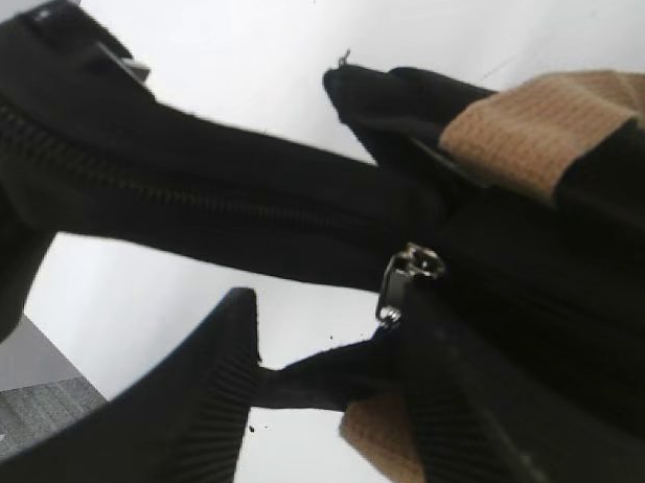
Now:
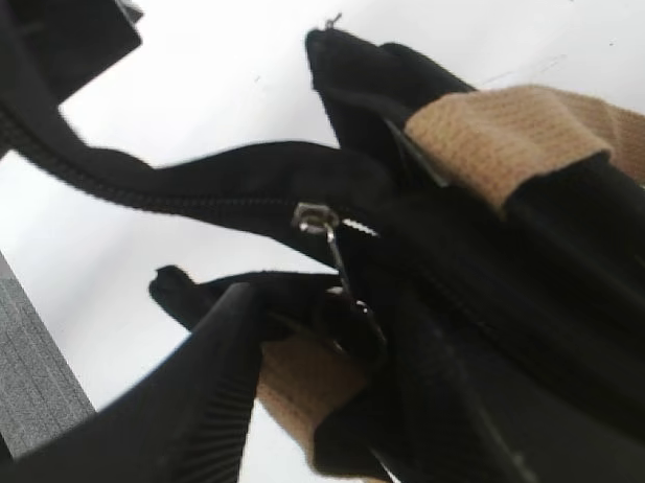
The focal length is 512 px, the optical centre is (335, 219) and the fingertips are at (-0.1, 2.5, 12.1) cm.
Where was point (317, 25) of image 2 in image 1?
[330, 65]
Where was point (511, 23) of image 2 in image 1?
[498, 18]
